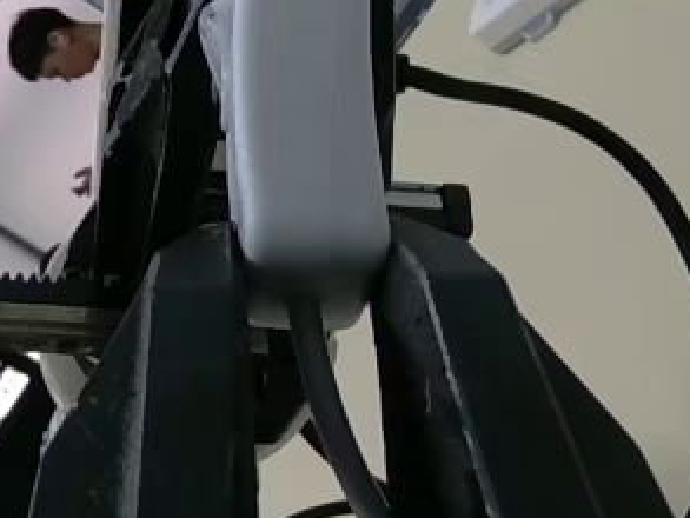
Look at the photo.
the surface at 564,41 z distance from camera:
21.1 in.
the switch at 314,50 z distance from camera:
3.7 in.
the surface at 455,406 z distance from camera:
2.7 in.
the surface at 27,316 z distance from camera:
5.6 in.
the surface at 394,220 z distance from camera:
3.8 in.
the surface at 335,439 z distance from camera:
3.7 in.
